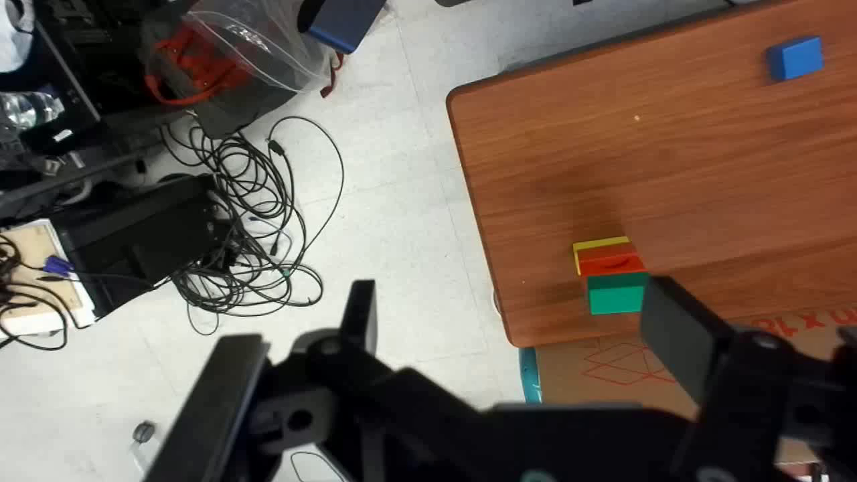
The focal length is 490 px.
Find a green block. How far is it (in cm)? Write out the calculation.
Pixel: (617, 290)
Endpoints: (617, 274), (620, 312)
Span in pixels = sqrt((620 - 617)^2 + (312 - 274)^2) = 38 px
Physical span ≈ 3.9 cm
Depth = focal length * physical span / span in pixels = 490 * 3.9 / 38 = 50.3 cm
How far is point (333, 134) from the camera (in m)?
1.436
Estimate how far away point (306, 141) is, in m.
1.458
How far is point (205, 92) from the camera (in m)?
1.153
